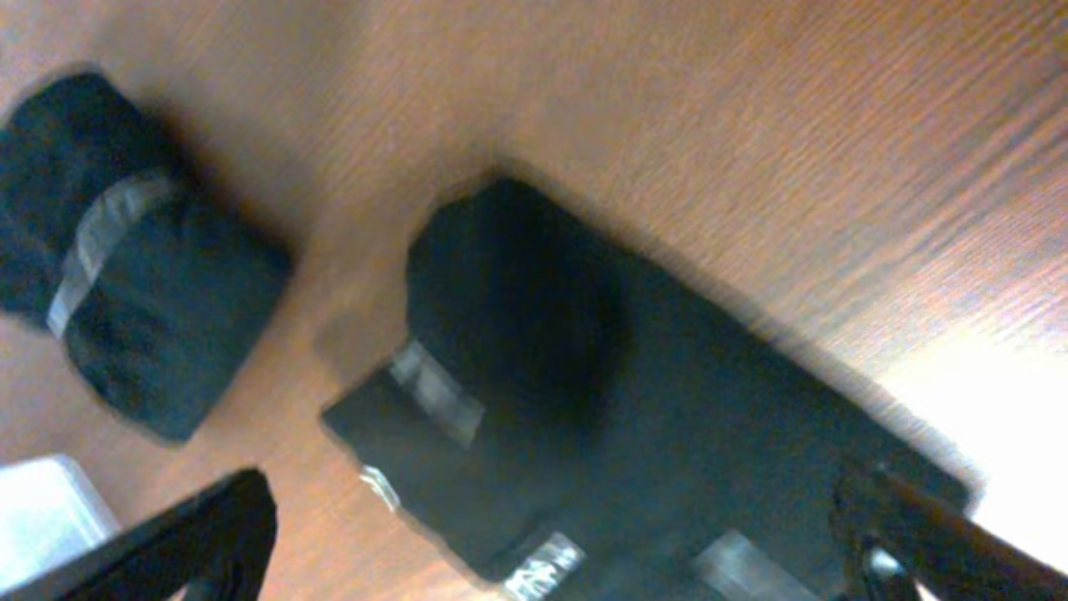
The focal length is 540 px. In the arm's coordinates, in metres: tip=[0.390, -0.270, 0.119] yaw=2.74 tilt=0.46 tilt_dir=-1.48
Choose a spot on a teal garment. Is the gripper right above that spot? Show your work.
Teal garment: at (172, 314)
Spot straight below the gripper: (599, 379)
Offset right in the picture ~ -0.183 m
Offset up in the picture ~ 0.022 m
Picture right, in the arm's axes = (cos(yaw), sin(yaw)) = (cos(2.74), sin(2.74)) = (-0.920, 0.391)
Picture up, in the arm's axes = (-sin(yaw), cos(yaw)) = (-0.391, -0.920)
Move = offset right * picture right + offset up * picture up = -0.183 * (-0.920, 0.391) + 0.022 * (-0.391, -0.920) = (0.160, -0.092) m
Goal = tip + move = (0.390, -0.270) + (0.160, -0.092) = (0.550, -0.362) m
Length of the move = sqrt(0.160**2 + (-0.092)**2) = 0.185 m
Lined up (within 0.02 m)? 0.185 >= 0.02, so no
